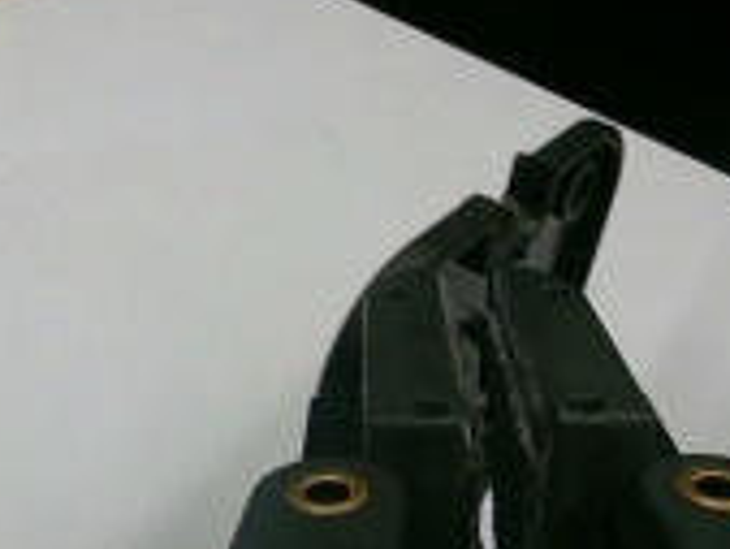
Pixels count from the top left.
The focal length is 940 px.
distance from camera to the point at column 632, row 239?
A) 1.967m
B) 4.280m
C) 0.904m
D) 0.415m
=> D) 0.415m
For the point at column 723, row 330 and the point at column 79, row 369, which is farther from the camera?
A) the point at column 79, row 369
B) the point at column 723, row 330
=> B) the point at column 723, row 330
From the camera, how far is the point at column 235, row 226?
A) 0.200m
B) 0.367m
=> B) 0.367m
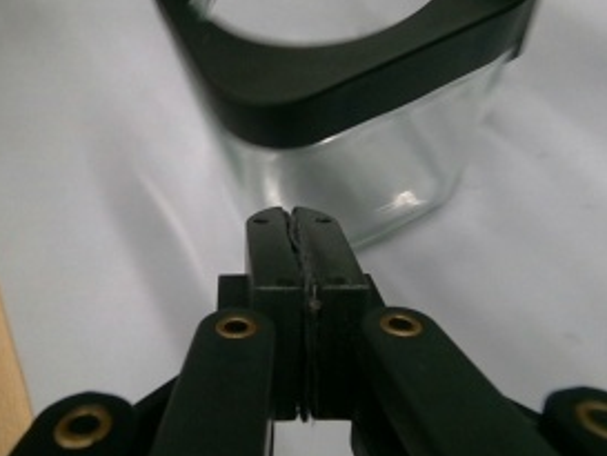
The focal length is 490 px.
distance from camera to the point at column 47, row 199?
A) 0.260m
B) 0.126m
C) 0.181m
=> C) 0.181m
From the camera, how far is the point at column 230, row 165?
A) 0.352m
B) 0.094m
C) 0.681m
D) 0.182m
=> D) 0.182m
